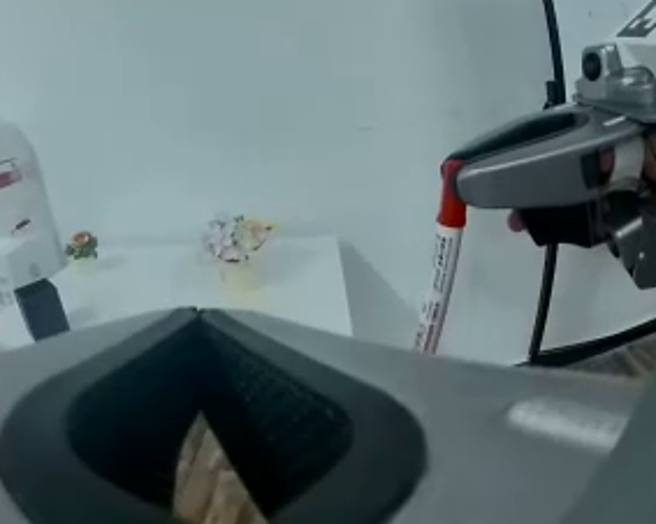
What's the camera's distance to point column 260, row 200? Point column 260, row 200 lies at roughly 112.6cm from the camera.
What's the camera's distance to point column 1, row 175? Point column 1, row 175 lies at roughly 86.6cm from the camera.
What's the camera's distance to point column 114, row 267? Point column 114, row 267 lies at roughly 99.7cm from the camera.
What's the camera's distance to point column 274, row 207? Point column 274, row 207 lies at roughly 114.0cm from the camera.
What's the camera's distance to point column 158, row 200? Point column 158, row 200 lies at roughly 110.9cm from the camera.
What's the camera's distance to point column 244, row 295? Point column 244, row 295 lies at roughly 86.7cm from the camera.
depth from camera for point column 56, row 251 The camera sees point column 56, row 251 at a depth of 117.9cm.
